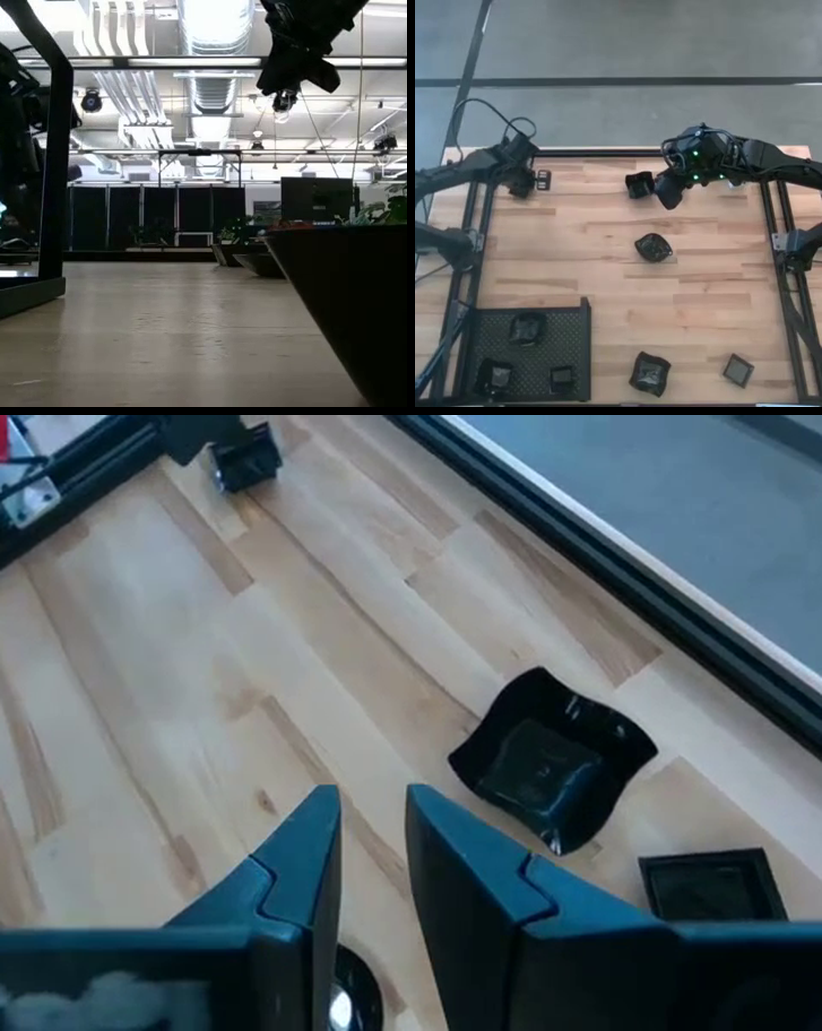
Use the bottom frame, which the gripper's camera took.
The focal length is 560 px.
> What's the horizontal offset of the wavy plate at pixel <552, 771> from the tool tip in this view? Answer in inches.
4.9 inches right
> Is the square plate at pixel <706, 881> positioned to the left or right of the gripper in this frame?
right
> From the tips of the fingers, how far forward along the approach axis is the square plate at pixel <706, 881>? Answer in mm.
153 millimetres
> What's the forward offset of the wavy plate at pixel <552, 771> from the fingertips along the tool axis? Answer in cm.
21.4 centimetres
